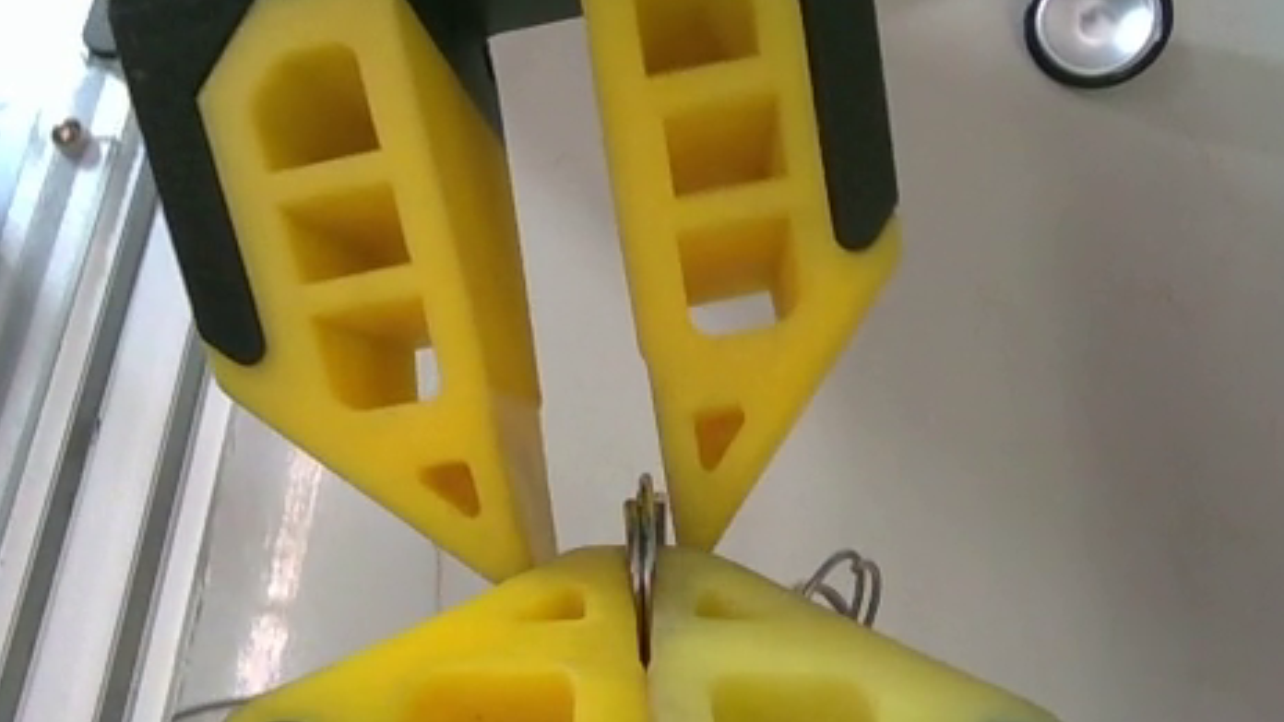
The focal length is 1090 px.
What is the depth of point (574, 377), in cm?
32.4
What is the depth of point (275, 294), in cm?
10.2
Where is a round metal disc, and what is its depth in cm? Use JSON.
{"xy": [1099, 9], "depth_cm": 35.7}
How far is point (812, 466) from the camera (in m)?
0.311
